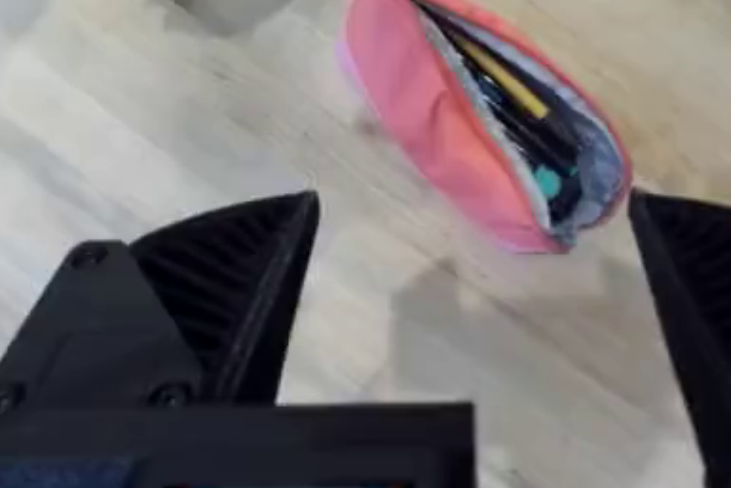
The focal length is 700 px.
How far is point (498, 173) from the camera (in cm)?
42.0
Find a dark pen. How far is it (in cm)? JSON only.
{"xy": [534, 133], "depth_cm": 47.1}
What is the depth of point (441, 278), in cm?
48.3
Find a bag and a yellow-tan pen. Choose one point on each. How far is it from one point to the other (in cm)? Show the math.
Bag: at (456, 128), depth ≈ 43.5 cm
Yellow-tan pen: at (500, 76), depth ≈ 46.2 cm
Gap across the image ≈ 4.5 cm
Depth gap = 46.2 − 43.5 = 2.7 cm
Straight-line distance = √(gap across the image² + depth gap²) = √(4.5² + 2.7²) = 5.2 cm
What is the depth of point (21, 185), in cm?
49.1
